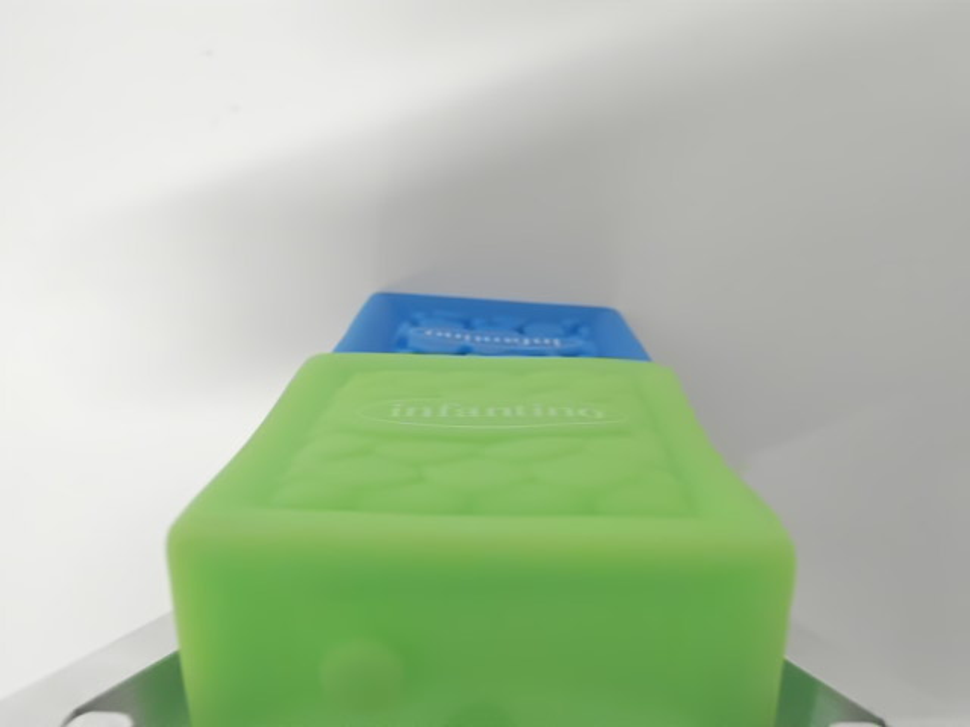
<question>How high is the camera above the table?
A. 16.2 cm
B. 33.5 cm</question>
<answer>A. 16.2 cm</answer>
